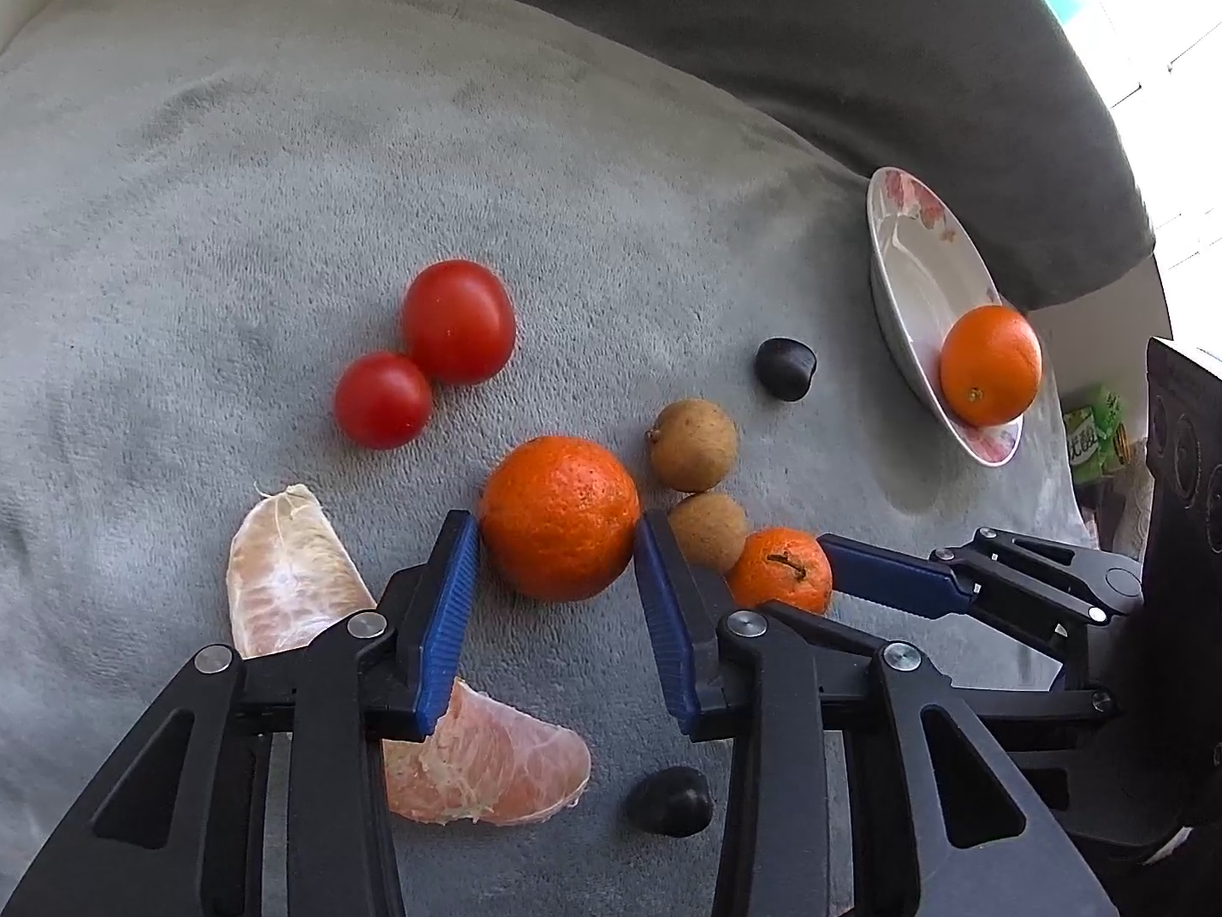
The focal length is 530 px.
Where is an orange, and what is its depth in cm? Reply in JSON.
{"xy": [560, 502], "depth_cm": 11.3}
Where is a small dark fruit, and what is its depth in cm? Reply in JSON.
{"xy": [783, 363], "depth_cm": 17.6}
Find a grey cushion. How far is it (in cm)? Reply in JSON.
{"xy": [921, 38], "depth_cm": 19.9}
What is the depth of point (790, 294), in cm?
20.8
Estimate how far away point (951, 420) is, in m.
0.22
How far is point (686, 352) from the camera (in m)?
0.18
